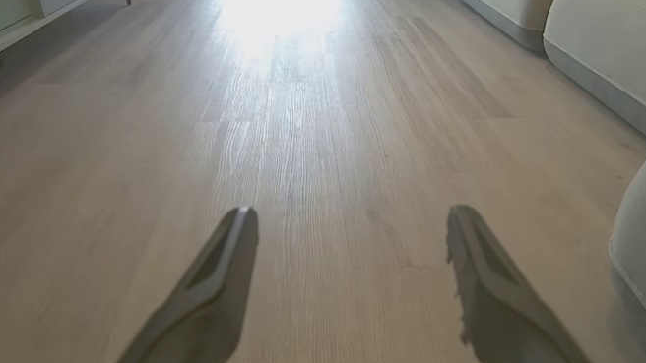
Looking through the camera, the surface at [461, 358] is about 67.4 cm away.
Along the camera's viewing axis, the surface at [93, 247] is 89.7 cm out.
Going straight from the surface at [94, 151] to the surface at [592, 200] covers 114.2 cm.
Of the surface at [289, 27] and the surface at [1, 11], the more remote from the camera is the surface at [289, 27].
Depth-wise, of the surface at [94, 151] and the surface at [205, 30], the nearer is the surface at [94, 151].
From the lens, the surface at [592, 200] is about 99.4 cm away.
